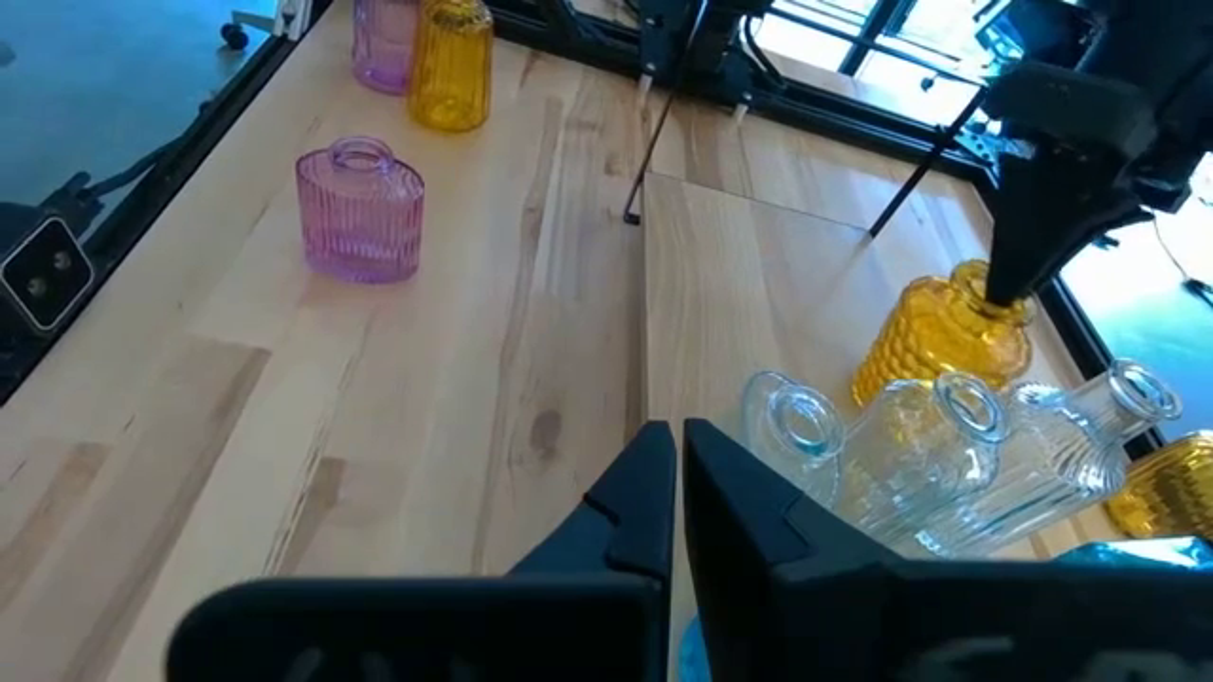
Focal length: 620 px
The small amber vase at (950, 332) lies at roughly 0.333 metres from the camera.
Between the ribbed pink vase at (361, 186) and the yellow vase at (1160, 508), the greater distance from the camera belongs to the yellow vase.
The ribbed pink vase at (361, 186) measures 0.067 metres across.
